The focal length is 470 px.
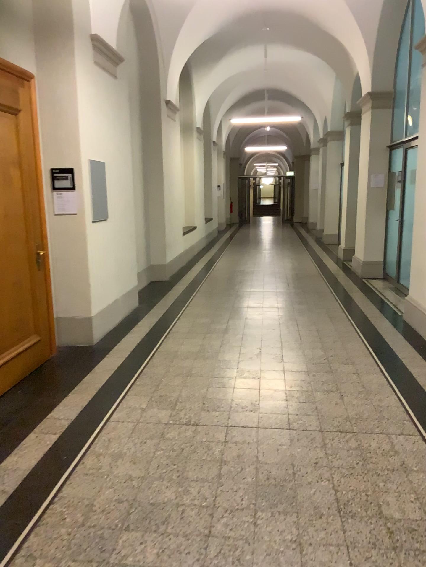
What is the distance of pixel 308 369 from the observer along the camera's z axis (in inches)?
158

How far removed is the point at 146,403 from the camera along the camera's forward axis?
11.3ft

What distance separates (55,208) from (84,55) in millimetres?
1478

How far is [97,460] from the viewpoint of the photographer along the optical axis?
8.93 ft

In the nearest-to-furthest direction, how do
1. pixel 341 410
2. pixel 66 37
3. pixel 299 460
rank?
pixel 299 460, pixel 341 410, pixel 66 37

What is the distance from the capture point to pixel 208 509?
2301 millimetres

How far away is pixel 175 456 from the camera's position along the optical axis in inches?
108

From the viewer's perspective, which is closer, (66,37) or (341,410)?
(341,410)

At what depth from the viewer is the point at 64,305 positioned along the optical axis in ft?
15.1

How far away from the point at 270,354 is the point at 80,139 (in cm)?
268

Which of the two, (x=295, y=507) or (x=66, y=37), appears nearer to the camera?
(x=295, y=507)

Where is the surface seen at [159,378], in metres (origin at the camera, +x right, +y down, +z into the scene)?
(-0.43, 0.83, 3.86)

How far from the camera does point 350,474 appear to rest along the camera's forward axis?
2.56 m

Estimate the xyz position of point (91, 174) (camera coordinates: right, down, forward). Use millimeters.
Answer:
(-1215, -1027, 4754)

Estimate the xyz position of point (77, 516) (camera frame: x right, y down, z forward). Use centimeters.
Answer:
(-64, 114, 226)

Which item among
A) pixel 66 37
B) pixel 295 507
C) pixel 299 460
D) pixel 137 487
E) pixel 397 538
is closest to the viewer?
pixel 397 538

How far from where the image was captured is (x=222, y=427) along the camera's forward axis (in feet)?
10.1

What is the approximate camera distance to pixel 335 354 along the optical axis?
4375mm

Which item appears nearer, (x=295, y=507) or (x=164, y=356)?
(x=295, y=507)

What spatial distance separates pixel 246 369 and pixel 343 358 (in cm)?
93

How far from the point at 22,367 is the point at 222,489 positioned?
216 cm

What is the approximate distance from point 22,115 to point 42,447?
2.62m

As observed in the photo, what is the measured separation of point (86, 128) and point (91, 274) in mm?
1440
